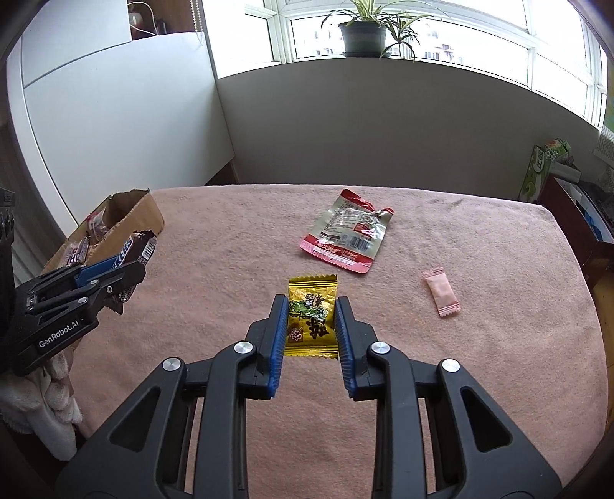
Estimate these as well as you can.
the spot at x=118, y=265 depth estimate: 13.8 cm.
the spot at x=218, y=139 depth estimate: 74.0 cm.
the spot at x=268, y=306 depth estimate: 20.8 cm.
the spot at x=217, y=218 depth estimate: 31.8 cm.
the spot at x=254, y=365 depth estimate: 7.2 cm.
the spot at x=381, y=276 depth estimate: 21.6 cm.
